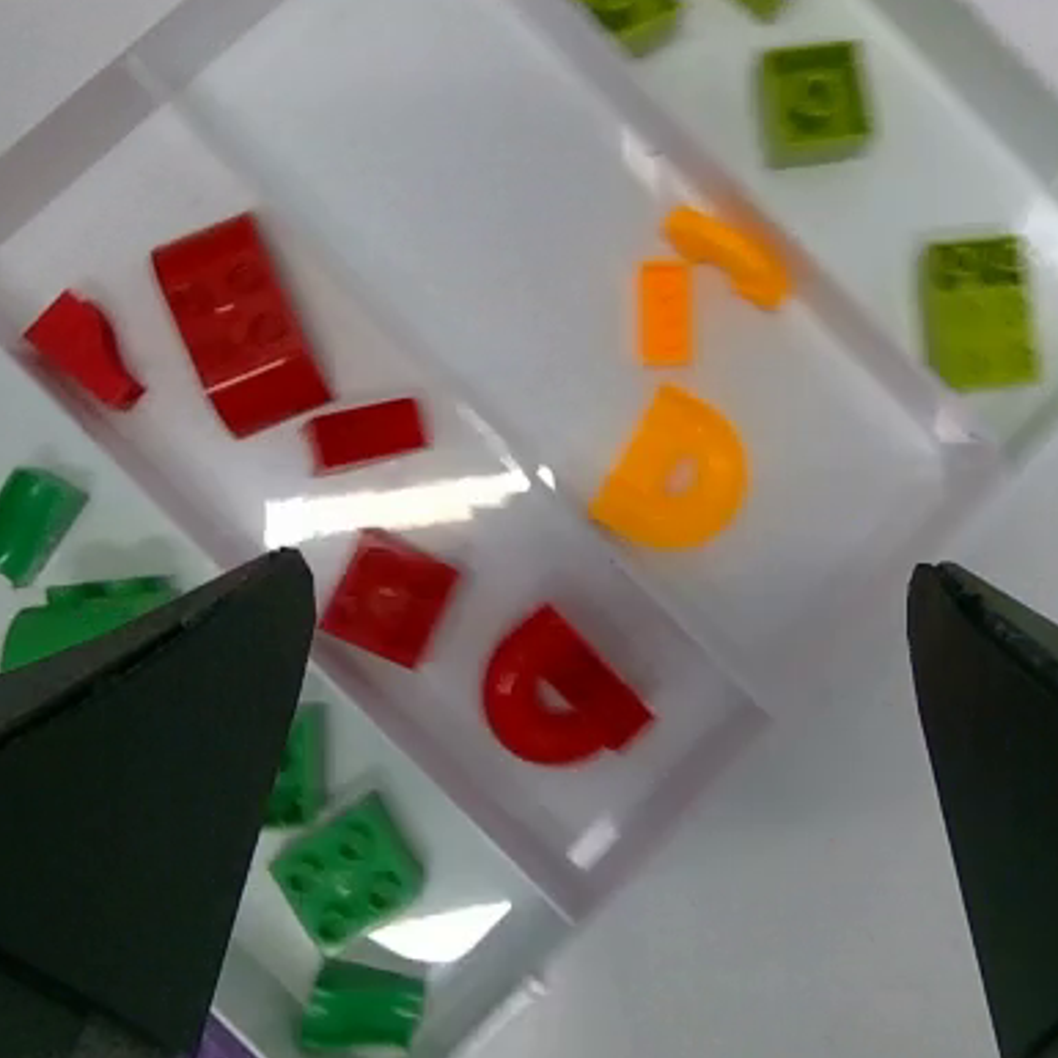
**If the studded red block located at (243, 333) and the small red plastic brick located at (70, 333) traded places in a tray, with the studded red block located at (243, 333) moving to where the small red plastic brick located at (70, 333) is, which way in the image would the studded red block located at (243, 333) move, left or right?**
Left.

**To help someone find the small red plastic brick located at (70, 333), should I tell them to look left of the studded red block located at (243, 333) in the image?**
Yes.

